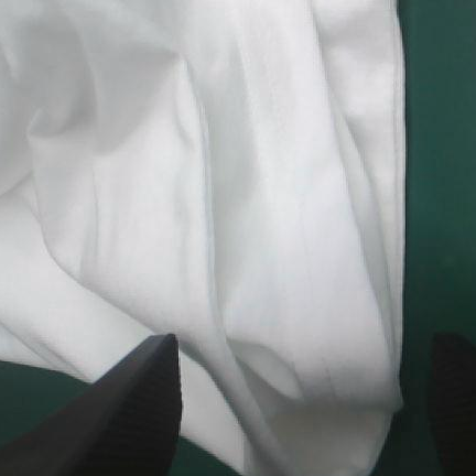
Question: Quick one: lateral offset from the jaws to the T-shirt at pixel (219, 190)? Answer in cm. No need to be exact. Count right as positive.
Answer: -2

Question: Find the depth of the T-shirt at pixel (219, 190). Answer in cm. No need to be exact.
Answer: 15

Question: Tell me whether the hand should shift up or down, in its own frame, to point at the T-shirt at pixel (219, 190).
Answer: up

